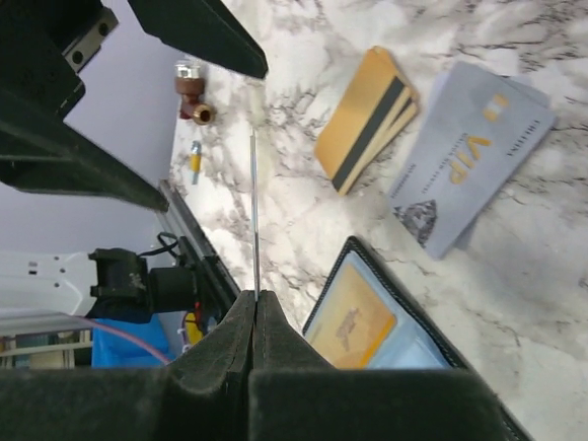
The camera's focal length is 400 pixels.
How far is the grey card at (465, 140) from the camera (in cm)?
20.2
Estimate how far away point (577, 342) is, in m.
0.161
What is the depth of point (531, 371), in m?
0.177
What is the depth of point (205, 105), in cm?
50.8
